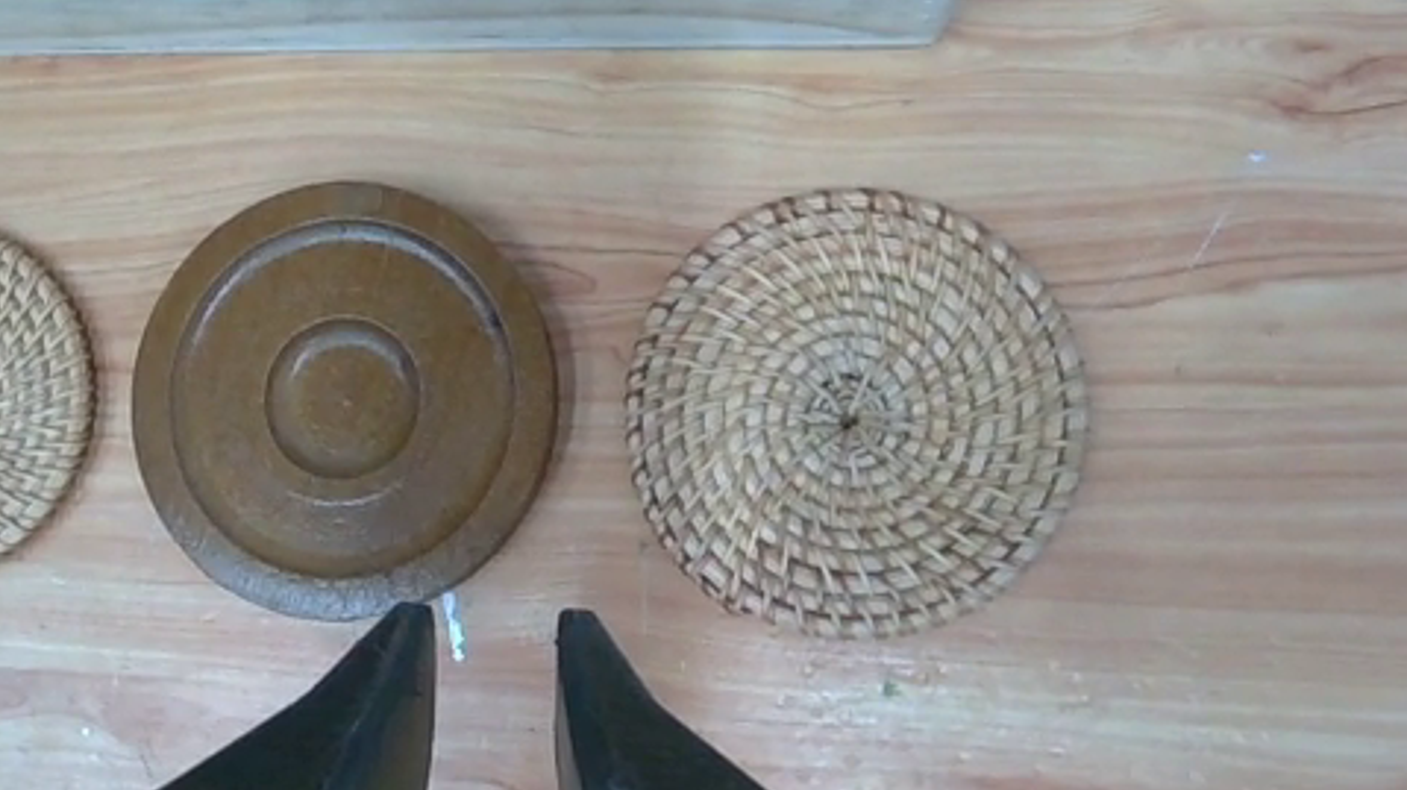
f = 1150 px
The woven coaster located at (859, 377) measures 10.5 cm across.
